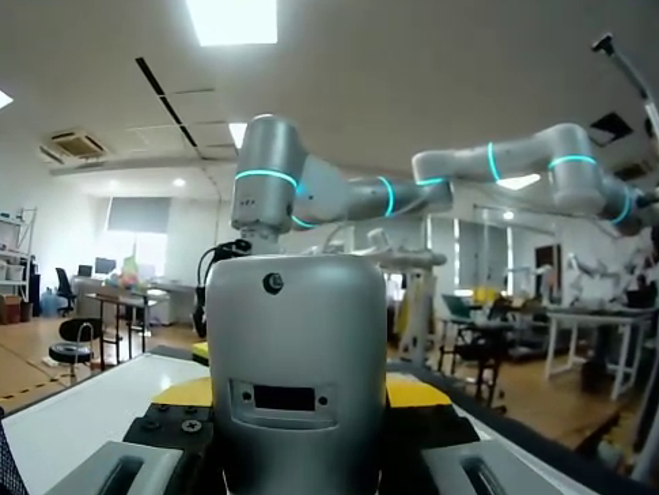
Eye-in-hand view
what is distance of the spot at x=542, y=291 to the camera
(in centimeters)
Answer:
Looks like 399.9cm.
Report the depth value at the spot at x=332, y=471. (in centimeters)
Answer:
Looks like 6.2cm.
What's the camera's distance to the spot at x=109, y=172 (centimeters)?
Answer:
Close to 346.0cm.
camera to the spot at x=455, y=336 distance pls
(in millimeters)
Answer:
About 2614mm.
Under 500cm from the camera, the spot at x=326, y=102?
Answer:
yes
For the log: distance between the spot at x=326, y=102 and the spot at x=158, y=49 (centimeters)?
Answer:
approx 162.3cm
